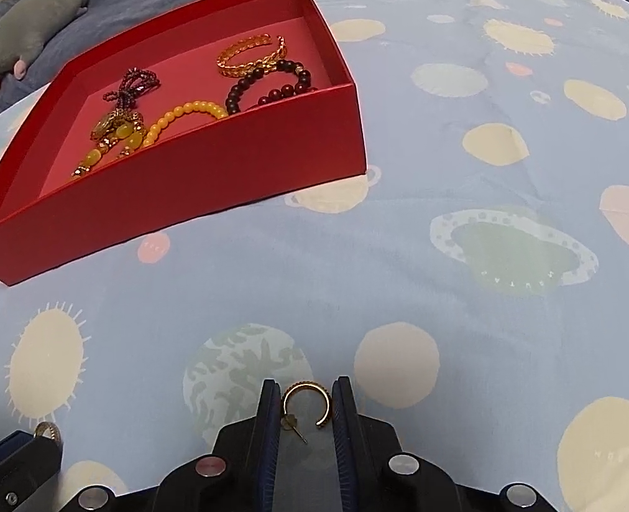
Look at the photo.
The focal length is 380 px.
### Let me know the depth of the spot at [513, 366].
It's 11.8 centimeters away.

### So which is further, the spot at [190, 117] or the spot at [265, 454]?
The spot at [190, 117] is deeper.

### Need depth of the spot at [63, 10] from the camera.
Roughly 85.1 centimeters from the viewpoint.

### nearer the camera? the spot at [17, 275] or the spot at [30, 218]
The spot at [30, 218] is in front.

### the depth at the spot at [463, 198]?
Roughly 16.2 centimeters from the viewpoint.

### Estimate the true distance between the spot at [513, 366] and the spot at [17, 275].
Just about 26.9 centimeters.

